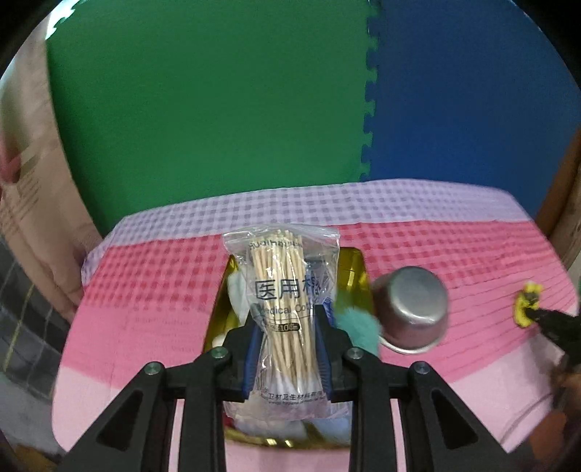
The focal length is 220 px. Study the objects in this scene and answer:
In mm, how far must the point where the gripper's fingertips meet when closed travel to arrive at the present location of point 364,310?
116

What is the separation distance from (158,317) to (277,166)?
387 mm

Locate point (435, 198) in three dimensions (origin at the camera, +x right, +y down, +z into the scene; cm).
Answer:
(36.3, -12.7, 45.0)

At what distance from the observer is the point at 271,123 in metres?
0.41

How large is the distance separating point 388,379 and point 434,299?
0.22 m

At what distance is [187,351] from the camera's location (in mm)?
256

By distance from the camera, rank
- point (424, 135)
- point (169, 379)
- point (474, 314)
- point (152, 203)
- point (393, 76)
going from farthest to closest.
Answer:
1. point (152, 203)
2. point (424, 135)
3. point (393, 76)
4. point (474, 314)
5. point (169, 379)

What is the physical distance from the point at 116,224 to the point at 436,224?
0.83 m

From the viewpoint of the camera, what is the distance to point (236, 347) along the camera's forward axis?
8.5 centimetres

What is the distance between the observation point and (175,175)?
0.47 meters

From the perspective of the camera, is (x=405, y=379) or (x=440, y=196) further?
(x=440, y=196)

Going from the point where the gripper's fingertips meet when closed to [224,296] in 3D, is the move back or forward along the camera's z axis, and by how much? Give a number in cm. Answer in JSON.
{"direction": "forward", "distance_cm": 14.3}

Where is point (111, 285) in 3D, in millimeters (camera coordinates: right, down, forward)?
(-356, 71, 346)

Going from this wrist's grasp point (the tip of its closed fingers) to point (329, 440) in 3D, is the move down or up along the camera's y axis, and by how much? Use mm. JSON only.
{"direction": "down", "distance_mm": 153}

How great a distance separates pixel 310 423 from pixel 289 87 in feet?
1.72

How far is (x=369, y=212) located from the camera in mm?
428

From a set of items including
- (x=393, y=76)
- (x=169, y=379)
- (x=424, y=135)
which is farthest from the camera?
(x=424, y=135)

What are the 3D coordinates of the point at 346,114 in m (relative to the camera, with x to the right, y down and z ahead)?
(0.124, -0.284, 0.395)

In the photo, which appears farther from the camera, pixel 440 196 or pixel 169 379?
pixel 440 196

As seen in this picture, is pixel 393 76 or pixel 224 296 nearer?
pixel 224 296

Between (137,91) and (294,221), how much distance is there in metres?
0.45

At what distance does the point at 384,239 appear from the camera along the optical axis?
371 millimetres

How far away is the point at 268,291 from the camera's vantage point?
112 mm

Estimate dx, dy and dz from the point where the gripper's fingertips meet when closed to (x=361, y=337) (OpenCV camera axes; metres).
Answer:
(0.070, 0.048, 0.063)

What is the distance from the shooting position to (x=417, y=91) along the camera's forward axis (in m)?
0.34

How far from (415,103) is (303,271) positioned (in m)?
0.50

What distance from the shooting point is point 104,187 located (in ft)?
1.47
